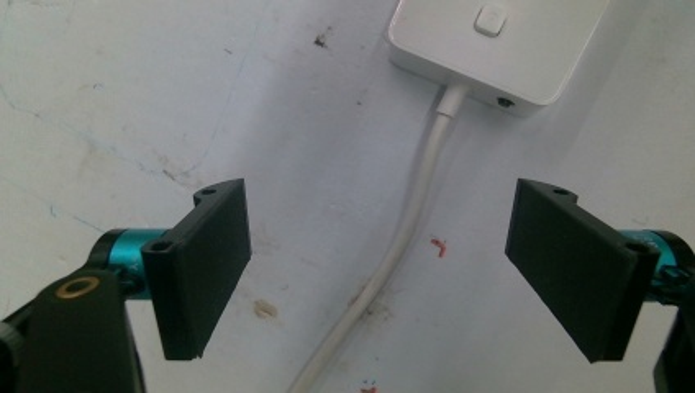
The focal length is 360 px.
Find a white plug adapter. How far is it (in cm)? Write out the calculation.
Location: (499, 45)
Edge pixels: (390, 57), (579, 57)
Size in the image = 579 - 390 = 189 px
Actual size ≈ 8.5 cm
Depth = focal length * actual size / size in the image = 360 * 8.5 / 189 = 16.2 cm
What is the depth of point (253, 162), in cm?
21.5
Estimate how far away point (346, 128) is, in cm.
20.4
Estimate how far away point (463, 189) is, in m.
0.19
